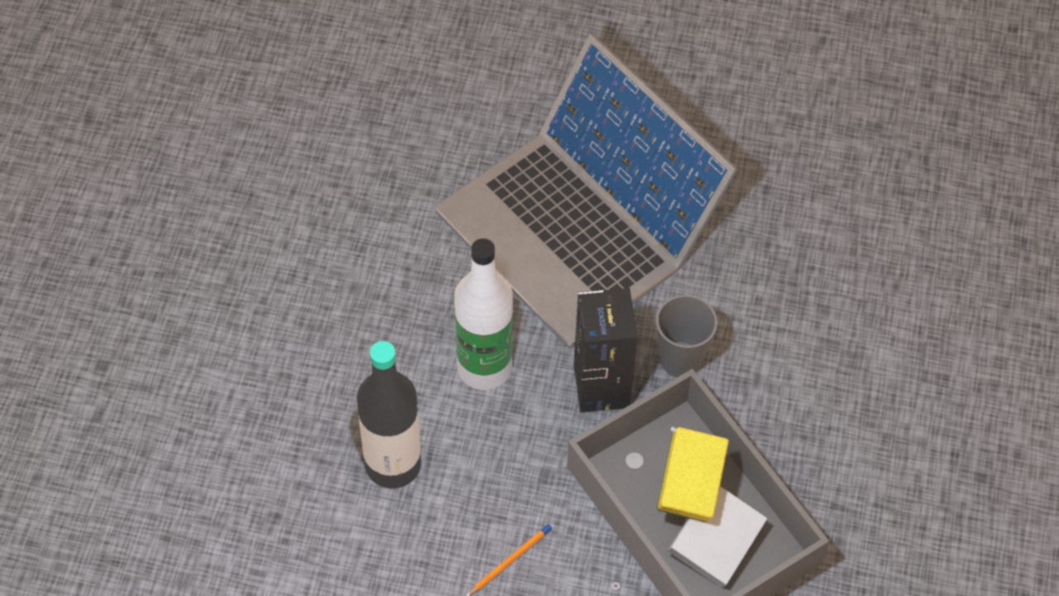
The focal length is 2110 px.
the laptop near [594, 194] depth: 10 feet.
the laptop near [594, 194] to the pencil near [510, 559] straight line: 2 feet.
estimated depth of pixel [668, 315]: 9 feet.
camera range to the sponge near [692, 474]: 9 feet.
